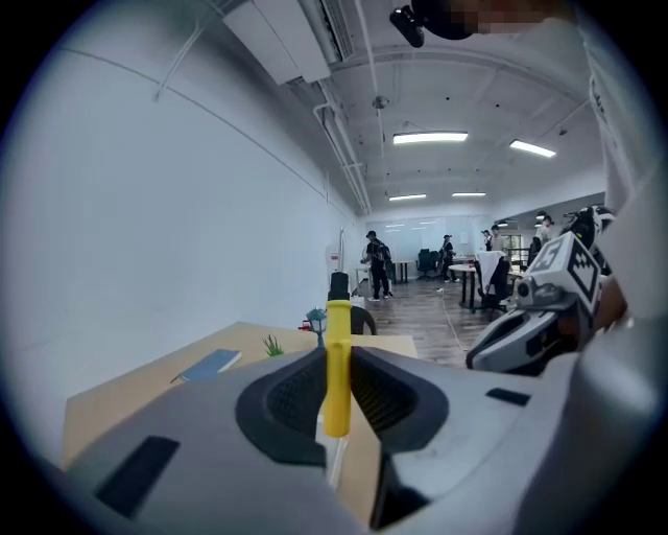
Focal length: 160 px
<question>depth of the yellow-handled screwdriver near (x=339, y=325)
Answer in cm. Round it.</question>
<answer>11 cm</answer>
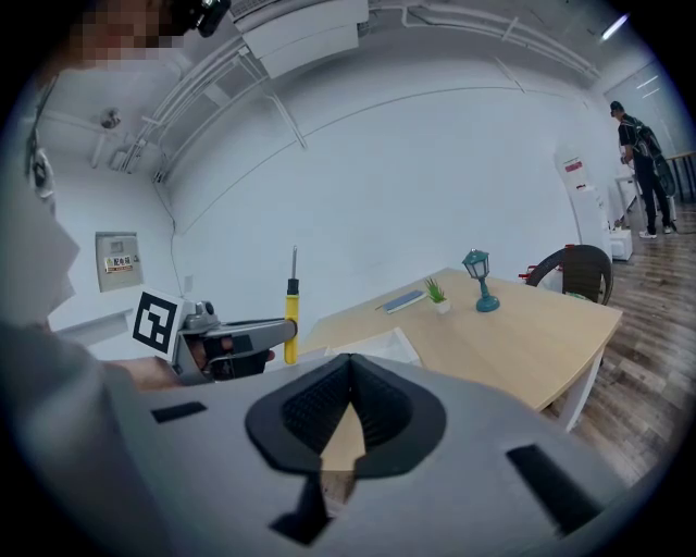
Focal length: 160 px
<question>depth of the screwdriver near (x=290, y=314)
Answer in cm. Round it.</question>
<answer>21 cm</answer>
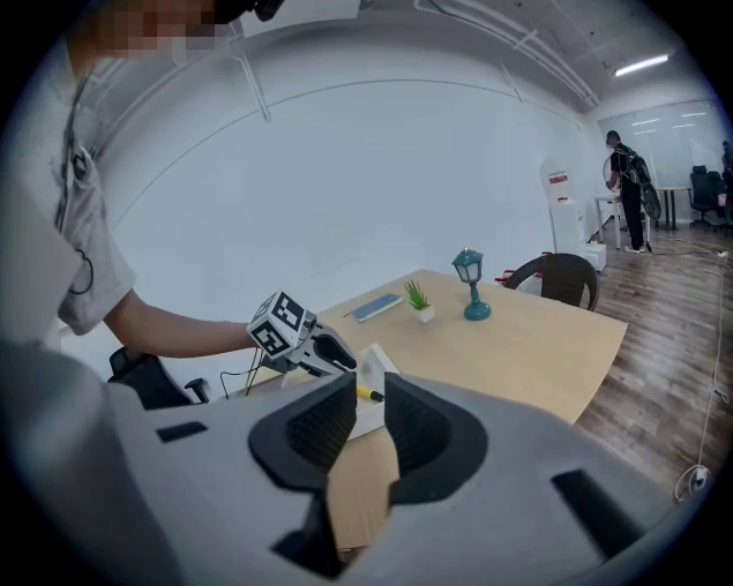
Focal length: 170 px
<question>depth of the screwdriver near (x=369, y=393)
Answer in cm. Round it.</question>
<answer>32 cm</answer>
